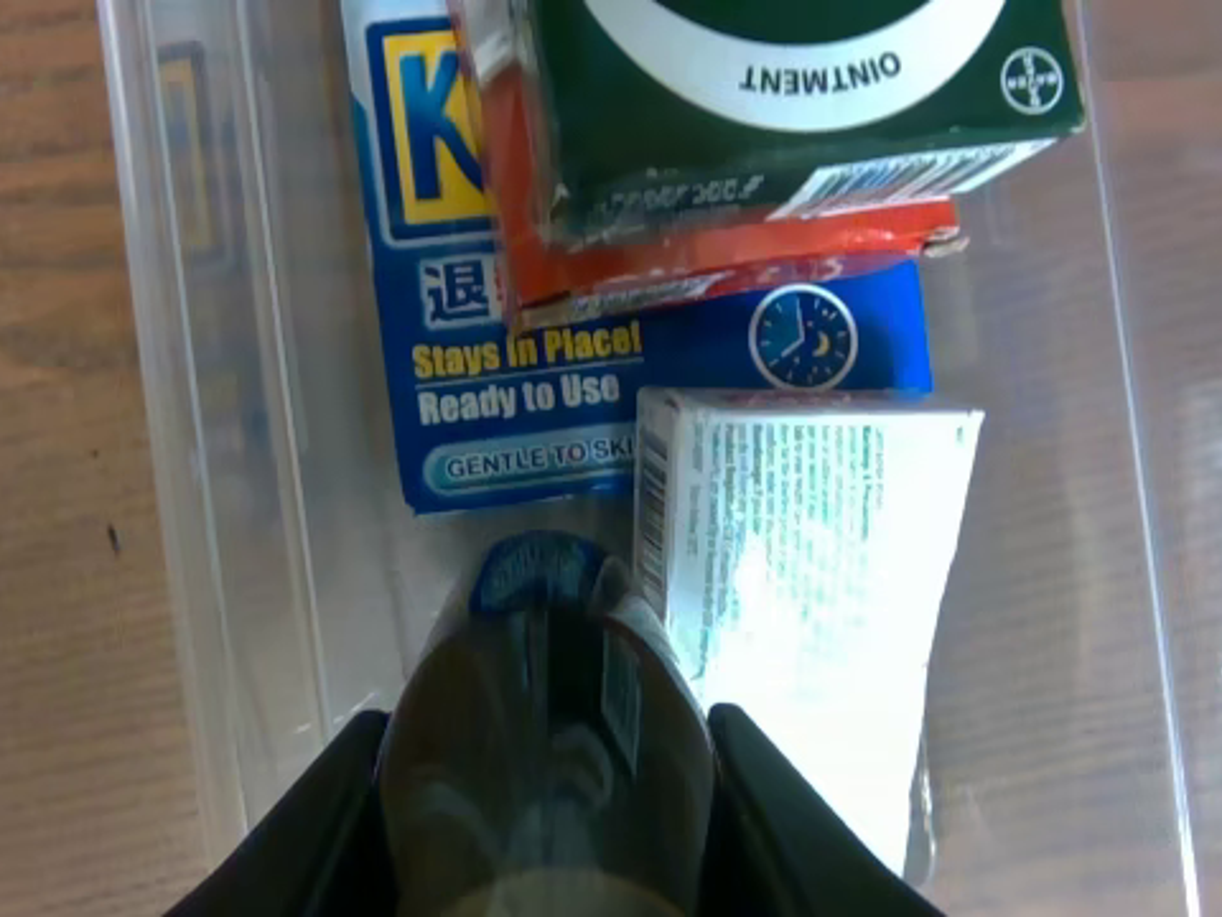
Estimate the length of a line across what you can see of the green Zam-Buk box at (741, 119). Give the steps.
True size ≈ 6.3 cm
Opposite edges: (543, 119), (1083, 119)
Size in the image = 1083 - 543 = 540 px
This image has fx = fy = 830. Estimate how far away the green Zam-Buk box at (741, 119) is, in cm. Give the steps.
Distance = focal length * true size / size in the image = 830 * 6.3 / 540 = 9.7 cm
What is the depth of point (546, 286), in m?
0.12
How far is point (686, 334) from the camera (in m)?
0.15
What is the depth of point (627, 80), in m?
0.09
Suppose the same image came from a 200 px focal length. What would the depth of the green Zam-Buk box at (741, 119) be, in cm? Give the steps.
Distance = focal length * true size / size in the image = 200 * 6.3 / 540 = 2.3 cm
